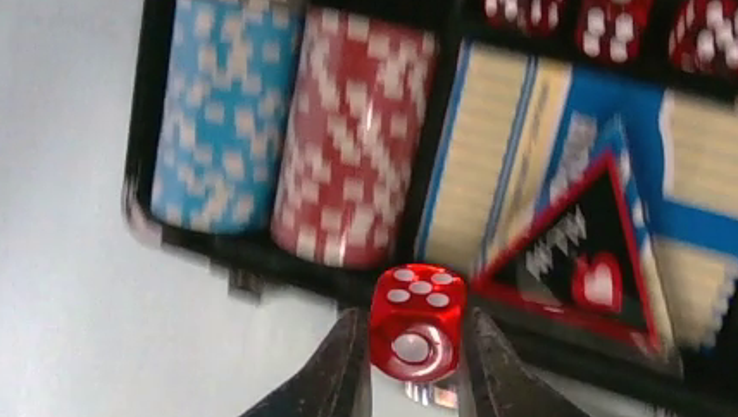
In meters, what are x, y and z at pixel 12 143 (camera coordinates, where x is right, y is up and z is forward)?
(-0.146, 0.026, 0.315)

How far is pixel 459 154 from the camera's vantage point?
21.7 centimetres

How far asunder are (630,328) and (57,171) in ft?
0.758

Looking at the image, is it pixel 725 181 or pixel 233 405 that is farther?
pixel 233 405

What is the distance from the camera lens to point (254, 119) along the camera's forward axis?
0.227m

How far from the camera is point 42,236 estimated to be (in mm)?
318

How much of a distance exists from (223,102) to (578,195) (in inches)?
4.18

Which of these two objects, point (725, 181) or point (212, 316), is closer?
point (725, 181)

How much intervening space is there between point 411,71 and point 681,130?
0.075 metres

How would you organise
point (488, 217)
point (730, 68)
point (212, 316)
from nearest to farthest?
point (730, 68), point (488, 217), point (212, 316)

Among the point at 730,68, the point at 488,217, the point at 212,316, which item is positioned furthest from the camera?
the point at 212,316

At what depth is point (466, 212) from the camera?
8.65 inches

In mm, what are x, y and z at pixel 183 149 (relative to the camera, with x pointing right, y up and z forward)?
(-55, 18, 229)

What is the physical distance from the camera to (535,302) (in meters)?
0.210

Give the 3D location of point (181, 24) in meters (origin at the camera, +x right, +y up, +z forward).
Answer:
(-0.055, 0.054, 0.225)

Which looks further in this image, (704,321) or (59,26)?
(59,26)

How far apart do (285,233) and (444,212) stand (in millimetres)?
48

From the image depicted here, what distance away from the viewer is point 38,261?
320mm

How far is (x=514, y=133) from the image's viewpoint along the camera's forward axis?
8.29 inches

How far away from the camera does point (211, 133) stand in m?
0.226

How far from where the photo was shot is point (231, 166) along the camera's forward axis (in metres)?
0.229

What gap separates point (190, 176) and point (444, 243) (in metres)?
0.079

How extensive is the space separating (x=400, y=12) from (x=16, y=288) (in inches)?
8.34
